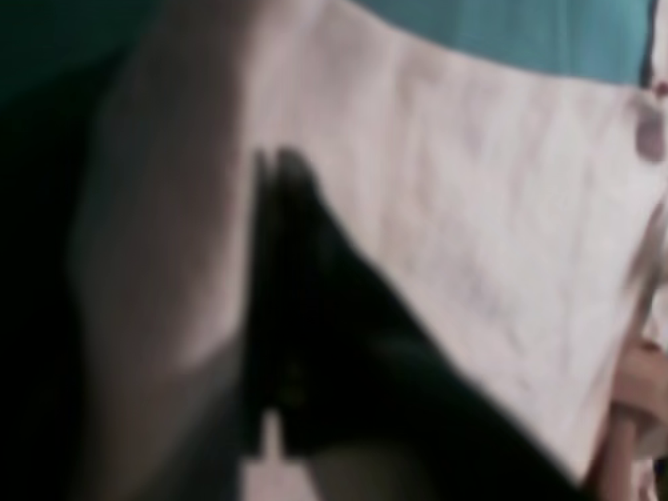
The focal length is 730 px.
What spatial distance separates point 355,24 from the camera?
0.160 m

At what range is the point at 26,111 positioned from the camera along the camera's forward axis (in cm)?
9.8

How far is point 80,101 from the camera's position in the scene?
105 millimetres

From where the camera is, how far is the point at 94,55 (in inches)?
4.17

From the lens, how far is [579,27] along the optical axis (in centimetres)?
28.8
